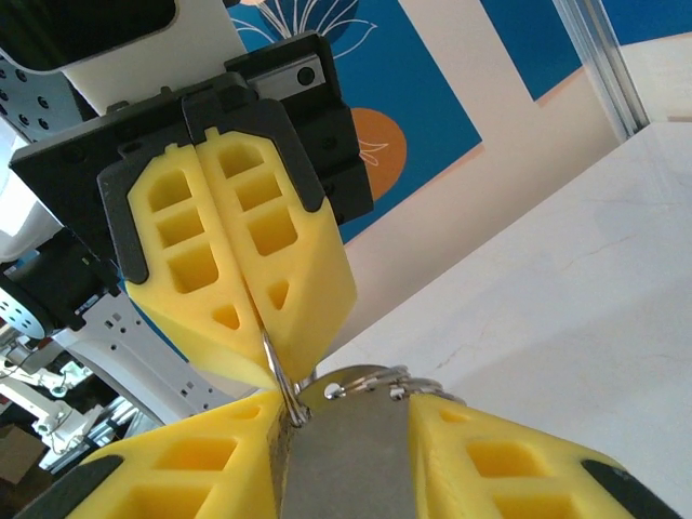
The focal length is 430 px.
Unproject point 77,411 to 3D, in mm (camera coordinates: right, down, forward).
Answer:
(-785, 447, 1239)

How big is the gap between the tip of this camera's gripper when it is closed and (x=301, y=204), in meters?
0.049

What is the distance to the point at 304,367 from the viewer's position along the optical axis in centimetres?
9.5

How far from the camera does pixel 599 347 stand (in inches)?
16.94

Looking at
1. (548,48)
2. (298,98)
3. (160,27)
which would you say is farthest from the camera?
(548,48)

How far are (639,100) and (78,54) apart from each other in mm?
864

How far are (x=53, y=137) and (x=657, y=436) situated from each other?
43.3cm

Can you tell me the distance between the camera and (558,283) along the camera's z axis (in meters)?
0.538

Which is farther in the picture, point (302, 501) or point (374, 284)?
point (374, 284)

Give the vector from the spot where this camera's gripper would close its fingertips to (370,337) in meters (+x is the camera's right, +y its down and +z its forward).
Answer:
(0.044, 0.099, 0.629)

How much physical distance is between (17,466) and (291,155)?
3.185 m

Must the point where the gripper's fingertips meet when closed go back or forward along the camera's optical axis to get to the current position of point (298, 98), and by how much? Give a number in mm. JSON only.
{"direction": "forward", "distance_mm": 51}

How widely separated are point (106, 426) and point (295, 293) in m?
1.376

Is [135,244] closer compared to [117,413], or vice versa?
[135,244]

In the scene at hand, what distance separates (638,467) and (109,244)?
396mm

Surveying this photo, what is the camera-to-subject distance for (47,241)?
1.309 feet

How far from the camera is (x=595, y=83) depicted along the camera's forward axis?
0.725m

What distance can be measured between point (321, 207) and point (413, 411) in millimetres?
50

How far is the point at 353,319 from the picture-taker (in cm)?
81.9

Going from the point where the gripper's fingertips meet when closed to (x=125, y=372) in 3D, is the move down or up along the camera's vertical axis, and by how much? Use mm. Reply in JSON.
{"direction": "down", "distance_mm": 82}

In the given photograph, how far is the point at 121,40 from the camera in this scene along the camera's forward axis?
11.3 centimetres

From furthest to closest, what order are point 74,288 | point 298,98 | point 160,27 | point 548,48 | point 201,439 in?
point 548,48 → point 74,288 → point 298,98 → point 160,27 → point 201,439

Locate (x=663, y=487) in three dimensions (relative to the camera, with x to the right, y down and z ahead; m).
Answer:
(0.234, 0.167, 0.309)

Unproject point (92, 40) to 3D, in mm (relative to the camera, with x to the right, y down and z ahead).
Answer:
(-65, -57, 109)

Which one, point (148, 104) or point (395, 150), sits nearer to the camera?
point (148, 104)

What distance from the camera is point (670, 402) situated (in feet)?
1.142

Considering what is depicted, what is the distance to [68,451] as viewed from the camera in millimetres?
1185
